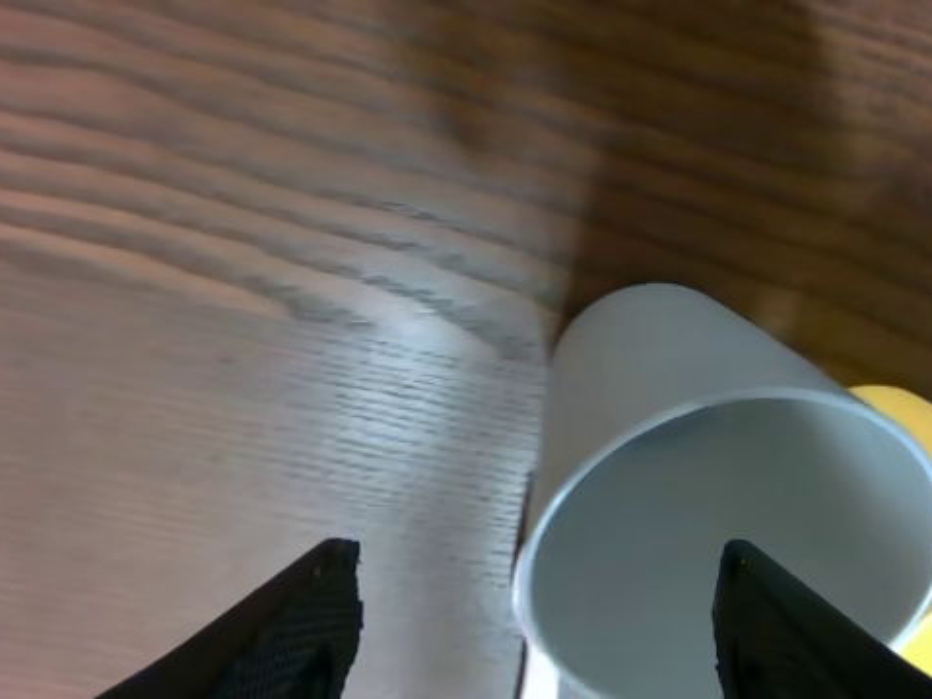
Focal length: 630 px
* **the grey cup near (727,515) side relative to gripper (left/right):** Right.
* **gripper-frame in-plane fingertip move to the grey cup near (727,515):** 52 millimeters right and 37 millimeters down.
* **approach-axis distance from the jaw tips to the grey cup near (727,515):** 56 millimeters.
